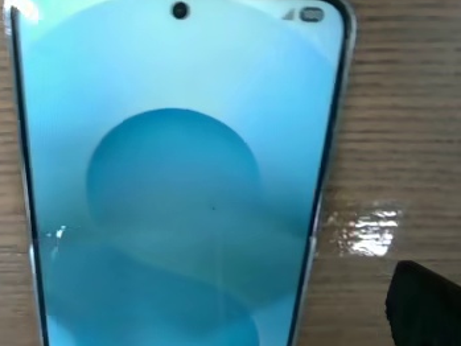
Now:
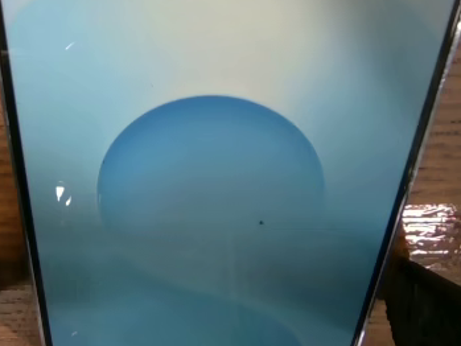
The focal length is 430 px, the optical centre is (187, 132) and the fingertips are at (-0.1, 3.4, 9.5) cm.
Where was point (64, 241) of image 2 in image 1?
[59, 224]
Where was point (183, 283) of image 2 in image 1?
[154, 262]
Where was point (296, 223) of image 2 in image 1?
[243, 211]
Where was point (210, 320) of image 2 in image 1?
[177, 295]
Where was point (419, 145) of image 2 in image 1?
[329, 147]
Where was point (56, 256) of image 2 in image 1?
[53, 240]
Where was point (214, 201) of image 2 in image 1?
[177, 192]
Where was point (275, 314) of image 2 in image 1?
[231, 291]
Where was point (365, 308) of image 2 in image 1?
[301, 284]
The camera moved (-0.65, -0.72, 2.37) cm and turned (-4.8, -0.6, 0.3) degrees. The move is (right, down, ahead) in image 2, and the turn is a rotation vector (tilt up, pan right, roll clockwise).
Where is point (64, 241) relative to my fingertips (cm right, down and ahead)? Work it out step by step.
Match in image 1: (59, 224)
Lens distortion: small
Corrected for the turn = (59, 224) rotated by (4.8, 0.6, -0.3) degrees = (66, 187)
Disparity in y = 187 - 241 = -54 px
Pixels from centre = 187 - 132 = 55 px
Depth = (focal length * move down - pixels from centre * move ahead) / disparity = (430 * (-0.72) - 55 * 2.37) / (-54) = (-309.6 - 130.35) / (-54) = -439.95 / (-54) = 8.1 cm
Right of the camera = (x - centre x) * depth / focal length = (64 - 187) * 8.1 / 430 = -2.3 cm
Down from the camera = (y - centre y) * depth / focal length = (241 - 132) * 8.1 / 430 = 2.1 cm
From the fingertips = (right, down, depth) - fingertips = (-2.3, 2.1, 8.1) - (-0.1, 3.4, 9.5) = (-2.2, -1.3, -1.4) cm
Is that point where the fingertips would close? maybe
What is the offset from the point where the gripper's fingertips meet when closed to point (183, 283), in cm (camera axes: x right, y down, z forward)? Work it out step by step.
Match in image 1: (154, 262)
Lens distortion: small
Corrected for the turn = (154, 262) rotated by (4.8, 0.6, -0.3) degrees = (160, 224)
Disparity in y = 224 - 283 = -59 px
Pixels from centre = 224 - 132 = 92 px
Depth = (focal length * move down - pixels from centre * move ahead) / disparity = (430 * (-0.72) - 92 * 2.37) / (-59) = (-309.6 - 218.04) / (-59) = -527.64 / (-59) = 8.9 cm
Right of the camera = (x - centre x) * depth / focal length = (183 - 187) * 8.9 / 430 = -0.1 cm
Down from the camera = (y - centre y) * depth / focal length = (283 - 132) * 8.9 / 430 = 3.1 cm
From the fingertips = (right, down, depth) - fingertips = (-0.1, 3.1, 8.9) - (-0.1, 3.4, 9.5) = (0.0, -0.3, -0.6) cm
Is that point where the fingertips would close? yes
